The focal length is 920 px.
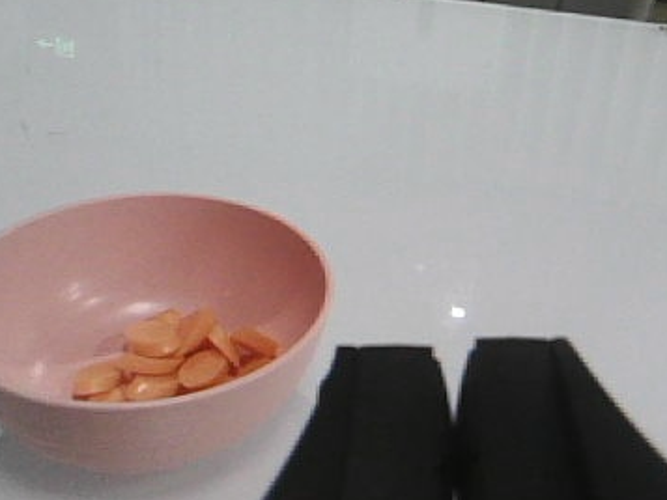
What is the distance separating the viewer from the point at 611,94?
697 millimetres

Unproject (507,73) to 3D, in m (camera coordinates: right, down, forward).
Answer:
(0.139, -0.141, 0.719)

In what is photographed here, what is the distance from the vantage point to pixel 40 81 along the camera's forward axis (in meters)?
0.644

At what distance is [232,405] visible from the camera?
32.1 cm

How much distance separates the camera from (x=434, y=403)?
0.109 meters

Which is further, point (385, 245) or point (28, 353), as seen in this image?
point (385, 245)

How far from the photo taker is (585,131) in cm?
63.2

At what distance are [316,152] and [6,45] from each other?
10.54 inches

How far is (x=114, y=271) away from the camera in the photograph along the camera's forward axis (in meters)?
0.405

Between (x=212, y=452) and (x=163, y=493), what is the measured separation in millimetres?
29

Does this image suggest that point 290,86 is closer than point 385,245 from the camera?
No

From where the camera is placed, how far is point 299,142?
588mm

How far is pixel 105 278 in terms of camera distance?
1.324ft

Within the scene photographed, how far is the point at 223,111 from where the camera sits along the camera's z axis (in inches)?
24.47

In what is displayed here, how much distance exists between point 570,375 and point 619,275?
39.0cm

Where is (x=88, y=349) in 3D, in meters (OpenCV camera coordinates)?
(-0.098, 0.039, 0.393)

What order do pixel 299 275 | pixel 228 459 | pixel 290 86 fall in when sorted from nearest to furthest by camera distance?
pixel 228 459, pixel 299 275, pixel 290 86

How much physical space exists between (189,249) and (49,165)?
17.3cm

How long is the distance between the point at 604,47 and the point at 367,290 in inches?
17.60

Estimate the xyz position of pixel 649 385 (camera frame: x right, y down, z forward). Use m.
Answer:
(0.140, 0.060, 0.406)

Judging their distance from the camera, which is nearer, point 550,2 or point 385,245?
point 385,245

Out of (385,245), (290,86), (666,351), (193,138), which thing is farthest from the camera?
(290,86)

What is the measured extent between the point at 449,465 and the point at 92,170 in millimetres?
471
